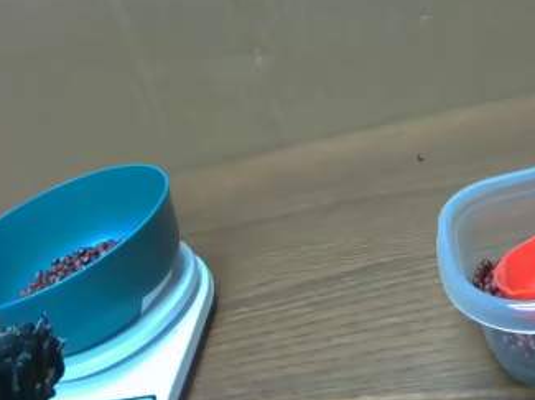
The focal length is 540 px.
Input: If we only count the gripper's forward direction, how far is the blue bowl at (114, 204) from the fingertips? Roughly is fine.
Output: 32 centimetres
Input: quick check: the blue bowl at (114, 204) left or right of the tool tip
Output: left
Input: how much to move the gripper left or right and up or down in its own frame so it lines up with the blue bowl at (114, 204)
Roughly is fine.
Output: left by 18 centimetres / down by 15 centimetres
